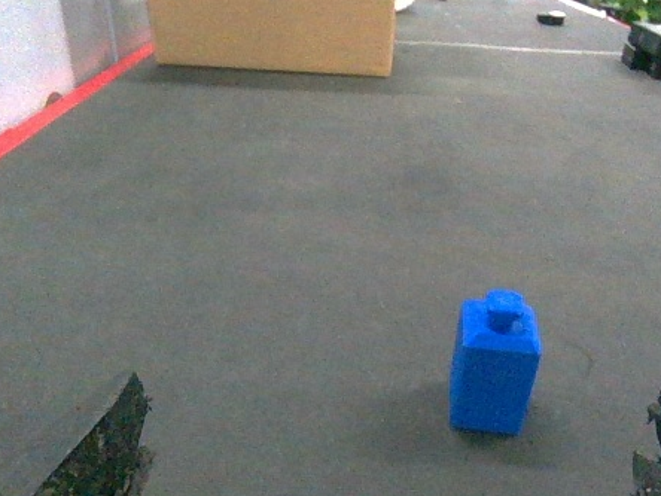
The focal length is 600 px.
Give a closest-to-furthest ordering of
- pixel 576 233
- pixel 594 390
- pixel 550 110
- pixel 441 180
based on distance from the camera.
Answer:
pixel 594 390 → pixel 576 233 → pixel 441 180 → pixel 550 110

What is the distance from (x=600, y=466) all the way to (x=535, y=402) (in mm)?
59

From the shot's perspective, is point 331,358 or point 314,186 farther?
point 314,186

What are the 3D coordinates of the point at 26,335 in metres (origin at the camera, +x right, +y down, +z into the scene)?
(-0.229, 0.067, 0.458)

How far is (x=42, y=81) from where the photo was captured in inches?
37.73

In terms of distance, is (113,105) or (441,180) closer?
(441,180)

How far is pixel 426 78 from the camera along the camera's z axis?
117.1cm

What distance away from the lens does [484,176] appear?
744mm

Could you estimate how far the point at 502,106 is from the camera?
3.346 feet

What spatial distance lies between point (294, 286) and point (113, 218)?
23.3cm

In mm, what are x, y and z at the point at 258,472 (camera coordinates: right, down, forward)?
(-42, 132, 348)

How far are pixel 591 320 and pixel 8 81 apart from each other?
827 millimetres

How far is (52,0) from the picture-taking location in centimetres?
97.6

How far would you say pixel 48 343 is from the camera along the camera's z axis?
1.479 feet

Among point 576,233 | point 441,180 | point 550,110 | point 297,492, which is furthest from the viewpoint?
point 550,110

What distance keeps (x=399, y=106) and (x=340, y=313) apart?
593 millimetres

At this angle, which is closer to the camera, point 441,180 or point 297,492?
point 297,492

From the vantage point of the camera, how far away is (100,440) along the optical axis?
8.4 cm

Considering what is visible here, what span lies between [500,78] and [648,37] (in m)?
0.339

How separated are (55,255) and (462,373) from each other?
15.64 inches

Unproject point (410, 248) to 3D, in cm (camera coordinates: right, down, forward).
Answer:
(7.8, 0.0, 58.3)

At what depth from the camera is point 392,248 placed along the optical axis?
58.2cm

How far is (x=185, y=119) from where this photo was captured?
3.000ft
